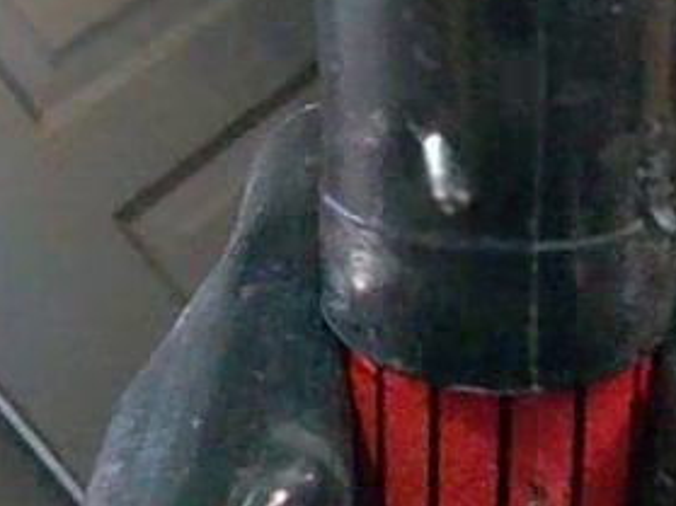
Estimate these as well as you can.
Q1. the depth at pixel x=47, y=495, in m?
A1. ~0.649 meters.

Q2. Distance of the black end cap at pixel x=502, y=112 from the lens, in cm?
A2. ~5.6 centimeters.

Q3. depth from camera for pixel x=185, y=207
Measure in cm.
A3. ~71.5 centimeters.

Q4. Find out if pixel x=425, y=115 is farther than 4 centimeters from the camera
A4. Yep.

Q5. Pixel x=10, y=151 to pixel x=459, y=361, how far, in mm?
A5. ~653 millimeters.

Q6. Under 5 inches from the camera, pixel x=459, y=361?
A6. Yep.

